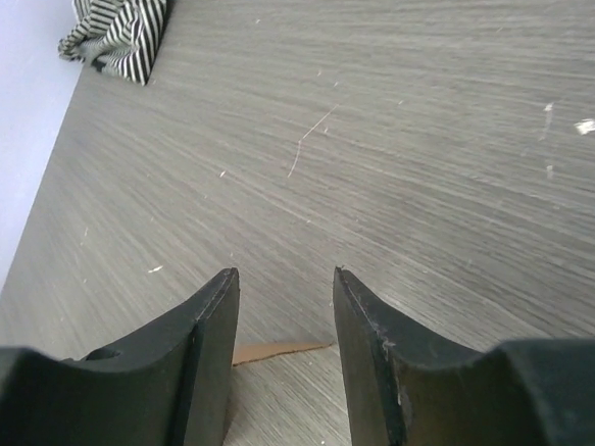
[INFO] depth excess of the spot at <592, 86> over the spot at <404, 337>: 11 cm
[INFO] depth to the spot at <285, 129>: 31 cm
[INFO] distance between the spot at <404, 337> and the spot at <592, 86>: 18 cm
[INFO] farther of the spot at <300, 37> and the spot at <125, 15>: the spot at <125, 15>
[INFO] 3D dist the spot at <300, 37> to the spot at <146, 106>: 24 cm
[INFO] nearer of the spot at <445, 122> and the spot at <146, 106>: the spot at <445, 122>
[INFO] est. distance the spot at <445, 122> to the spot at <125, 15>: 44 cm
